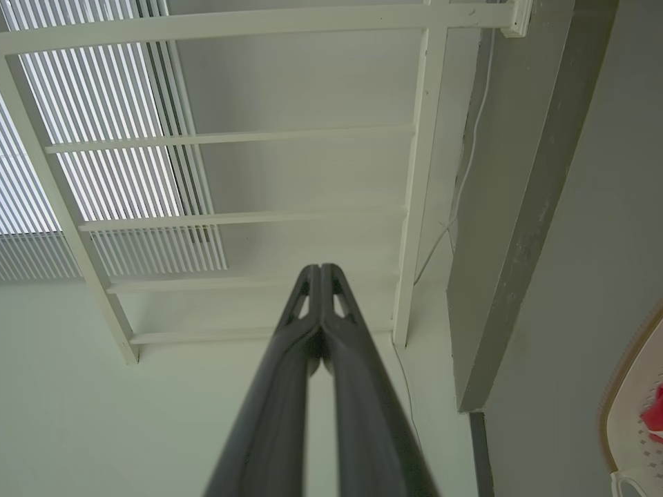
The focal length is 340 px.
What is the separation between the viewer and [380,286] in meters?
1.11

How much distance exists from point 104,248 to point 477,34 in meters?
1.19

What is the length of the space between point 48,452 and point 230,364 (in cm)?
61.5

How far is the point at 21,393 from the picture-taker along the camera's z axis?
1.01m

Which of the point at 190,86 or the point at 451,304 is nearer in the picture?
the point at 190,86

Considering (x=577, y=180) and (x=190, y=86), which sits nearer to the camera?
(x=577, y=180)

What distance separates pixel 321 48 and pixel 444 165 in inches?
18.63

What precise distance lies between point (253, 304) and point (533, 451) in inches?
32.66

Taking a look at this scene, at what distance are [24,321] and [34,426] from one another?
35.6cm

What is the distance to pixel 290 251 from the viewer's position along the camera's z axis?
112.9 centimetres

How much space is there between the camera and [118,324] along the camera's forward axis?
99.1cm

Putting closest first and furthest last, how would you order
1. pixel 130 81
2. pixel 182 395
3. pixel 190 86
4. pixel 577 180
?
pixel 577 180 → pixel 130 81 → pixel 190 86 → pixel 182 395

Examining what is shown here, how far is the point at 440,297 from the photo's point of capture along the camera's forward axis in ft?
3.66

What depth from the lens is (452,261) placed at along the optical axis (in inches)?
43.73

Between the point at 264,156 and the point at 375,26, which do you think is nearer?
the point at 375,26

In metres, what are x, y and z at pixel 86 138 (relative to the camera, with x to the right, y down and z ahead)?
(-0.618, -0.280, 0.805)

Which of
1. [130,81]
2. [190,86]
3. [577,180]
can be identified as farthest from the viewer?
[190,86]

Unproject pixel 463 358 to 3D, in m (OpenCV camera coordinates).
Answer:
(0.383, 0.319, 1.002)

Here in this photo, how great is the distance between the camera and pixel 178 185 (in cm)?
89.0

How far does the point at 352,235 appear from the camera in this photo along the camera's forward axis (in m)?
1.13

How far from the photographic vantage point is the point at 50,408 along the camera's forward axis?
3.283 ft

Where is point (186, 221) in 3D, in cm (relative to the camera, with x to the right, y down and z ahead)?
(-37.8, -7.0, 86.5)

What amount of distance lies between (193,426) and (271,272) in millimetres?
528
